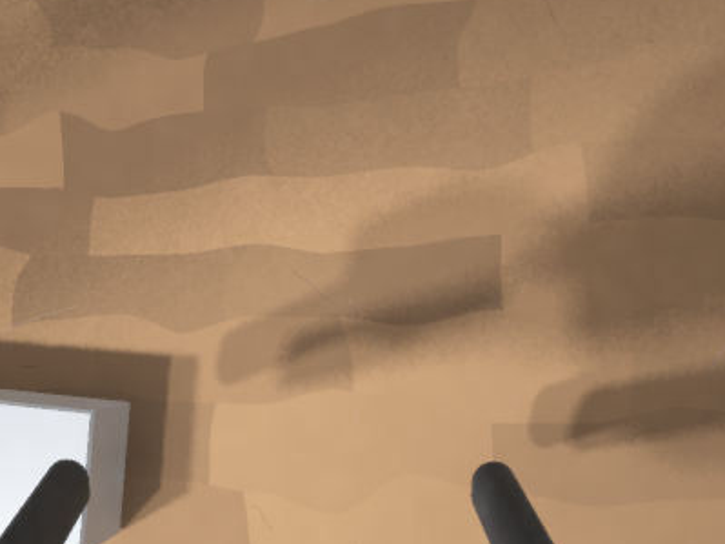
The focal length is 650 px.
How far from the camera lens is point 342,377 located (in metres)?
0.200

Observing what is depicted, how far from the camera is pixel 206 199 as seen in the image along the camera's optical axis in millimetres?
210

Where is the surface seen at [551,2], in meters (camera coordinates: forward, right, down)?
(0.201, 0.055, -0.080)

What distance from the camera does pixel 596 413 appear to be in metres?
0.190

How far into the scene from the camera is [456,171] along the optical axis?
20.0 cm

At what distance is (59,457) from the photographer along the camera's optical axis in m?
0.184

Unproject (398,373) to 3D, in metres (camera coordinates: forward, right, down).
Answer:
(0.198, 0.010, 0.030)

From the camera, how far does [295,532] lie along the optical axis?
0.648 feet

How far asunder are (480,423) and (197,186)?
11.5 cm

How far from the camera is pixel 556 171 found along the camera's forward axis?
7.74 inches

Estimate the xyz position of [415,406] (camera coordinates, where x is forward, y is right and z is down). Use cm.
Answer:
(19.6, 1.5, 4.0)

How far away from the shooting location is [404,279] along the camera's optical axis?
0.200 meters

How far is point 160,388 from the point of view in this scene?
0.207 m
